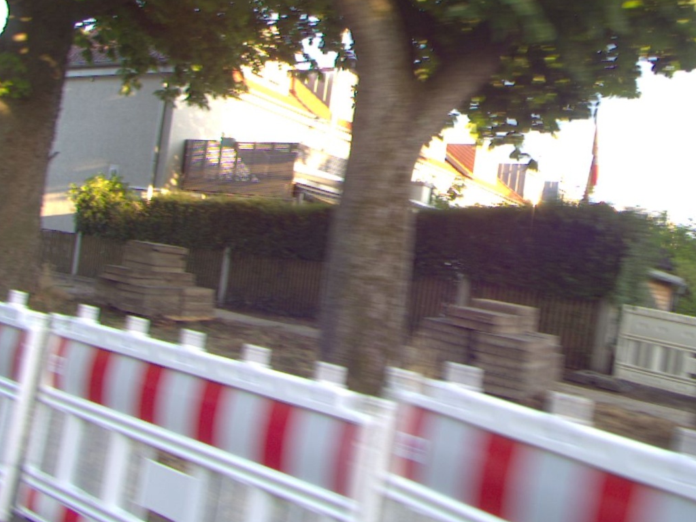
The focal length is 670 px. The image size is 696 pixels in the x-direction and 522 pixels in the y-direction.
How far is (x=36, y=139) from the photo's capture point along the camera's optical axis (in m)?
9.19

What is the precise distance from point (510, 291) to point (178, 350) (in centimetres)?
496

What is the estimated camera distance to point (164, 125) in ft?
64.0

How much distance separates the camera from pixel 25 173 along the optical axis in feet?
30.1

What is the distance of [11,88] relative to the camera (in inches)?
356

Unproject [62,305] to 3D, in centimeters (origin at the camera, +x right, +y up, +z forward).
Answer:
(-349, -55, 910)

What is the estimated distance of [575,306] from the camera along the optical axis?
9236 mm

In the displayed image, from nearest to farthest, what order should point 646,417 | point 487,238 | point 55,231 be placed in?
point 646,417, point 487,238, point 55,231

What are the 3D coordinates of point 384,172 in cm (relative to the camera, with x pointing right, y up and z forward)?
(30, 67, 539)

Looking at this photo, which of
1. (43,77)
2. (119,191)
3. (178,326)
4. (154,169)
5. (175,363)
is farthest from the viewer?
(154,169)

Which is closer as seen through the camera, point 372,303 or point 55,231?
point 372,303

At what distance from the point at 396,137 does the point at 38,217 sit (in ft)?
18.7

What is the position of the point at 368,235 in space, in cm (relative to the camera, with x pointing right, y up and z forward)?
(17, 19, 528)

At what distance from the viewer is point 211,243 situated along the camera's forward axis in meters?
14.5

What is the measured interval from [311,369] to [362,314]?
143 cm

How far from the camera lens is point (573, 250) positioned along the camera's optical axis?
9.19 m

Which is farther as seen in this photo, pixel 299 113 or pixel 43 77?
pixel 299 113

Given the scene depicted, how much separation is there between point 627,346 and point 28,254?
26.7 feet

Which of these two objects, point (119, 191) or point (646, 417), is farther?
point (119, 191)

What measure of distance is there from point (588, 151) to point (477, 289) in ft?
16.8

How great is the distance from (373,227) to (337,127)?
62.5 feet

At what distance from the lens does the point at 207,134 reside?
20.3 meters

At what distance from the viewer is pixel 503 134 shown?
829cm
